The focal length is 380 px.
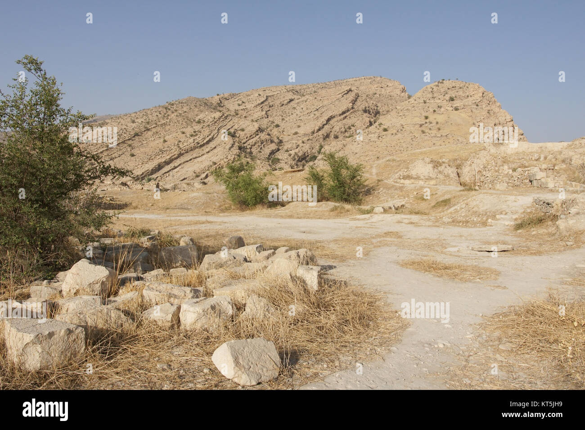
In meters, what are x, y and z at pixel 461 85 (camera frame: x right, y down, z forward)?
(26.67, -20.44, 60.38)

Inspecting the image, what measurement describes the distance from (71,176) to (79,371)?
201 inches

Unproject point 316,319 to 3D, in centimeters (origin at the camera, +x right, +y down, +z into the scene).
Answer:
(28, 123, 454)

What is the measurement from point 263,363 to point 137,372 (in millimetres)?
1147

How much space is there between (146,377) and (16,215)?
471cm

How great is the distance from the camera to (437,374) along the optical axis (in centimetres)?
344

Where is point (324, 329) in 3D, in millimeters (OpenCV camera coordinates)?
(366, 1304, 4367)

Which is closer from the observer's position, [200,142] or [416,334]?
[416,334]

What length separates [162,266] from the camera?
7.90m

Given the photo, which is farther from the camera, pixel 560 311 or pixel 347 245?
pixel 347 245

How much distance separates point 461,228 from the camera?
13578mm

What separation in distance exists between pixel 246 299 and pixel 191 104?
72720 mm

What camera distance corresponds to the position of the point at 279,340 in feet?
13.0

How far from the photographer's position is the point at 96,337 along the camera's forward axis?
3.85m

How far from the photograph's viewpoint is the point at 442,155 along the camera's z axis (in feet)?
89.8

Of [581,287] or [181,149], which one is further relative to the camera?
[181,149]

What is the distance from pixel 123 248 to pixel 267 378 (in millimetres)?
6063

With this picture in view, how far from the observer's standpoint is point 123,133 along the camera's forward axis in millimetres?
58688

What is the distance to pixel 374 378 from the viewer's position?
3.38 metres

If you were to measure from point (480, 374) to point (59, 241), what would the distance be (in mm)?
6918

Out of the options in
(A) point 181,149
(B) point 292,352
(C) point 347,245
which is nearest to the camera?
(B) point 292,352

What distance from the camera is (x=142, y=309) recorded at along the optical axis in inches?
186
